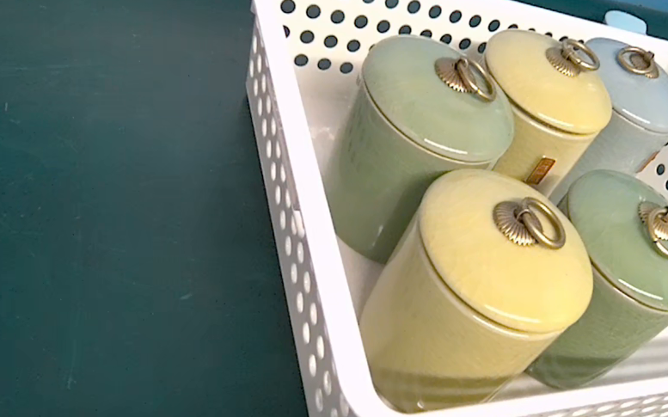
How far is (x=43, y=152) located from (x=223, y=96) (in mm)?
97

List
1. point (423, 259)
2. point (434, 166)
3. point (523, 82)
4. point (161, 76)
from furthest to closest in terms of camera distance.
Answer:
point (161, 76)
point (523, 82)
point (434, 166)
point (423, 259)

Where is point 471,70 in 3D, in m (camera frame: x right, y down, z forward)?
(0.065, -0.058, 0.268)

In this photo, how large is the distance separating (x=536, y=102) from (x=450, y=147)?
0.221 feet

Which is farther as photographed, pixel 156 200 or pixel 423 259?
pixel 156 200

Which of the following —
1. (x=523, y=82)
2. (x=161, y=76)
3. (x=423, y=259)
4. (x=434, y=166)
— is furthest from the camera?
(x=161, y=76)

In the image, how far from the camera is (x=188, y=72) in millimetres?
353

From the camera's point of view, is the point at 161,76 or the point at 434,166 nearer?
the point at 434,166

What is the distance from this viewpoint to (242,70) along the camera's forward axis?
36.9 centimetres

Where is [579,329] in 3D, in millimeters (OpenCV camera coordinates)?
(117, 55, 258)

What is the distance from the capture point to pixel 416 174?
263mm

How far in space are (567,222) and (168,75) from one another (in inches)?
9.13

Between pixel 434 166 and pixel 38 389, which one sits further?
pixel 434 166

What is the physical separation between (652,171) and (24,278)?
408 mm

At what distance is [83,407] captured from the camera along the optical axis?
22.7 centimetres

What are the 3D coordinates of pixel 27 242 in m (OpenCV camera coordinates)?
(-0.125, 0.015, 0.263)

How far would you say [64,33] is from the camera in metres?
0.344

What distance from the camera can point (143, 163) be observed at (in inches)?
11.97

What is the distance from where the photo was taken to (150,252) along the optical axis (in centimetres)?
27.5

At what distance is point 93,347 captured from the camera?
0.242 metres

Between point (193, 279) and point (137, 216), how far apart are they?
0.040 m

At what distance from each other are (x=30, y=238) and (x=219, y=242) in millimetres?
76

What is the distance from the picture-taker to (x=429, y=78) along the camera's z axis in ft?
0.863
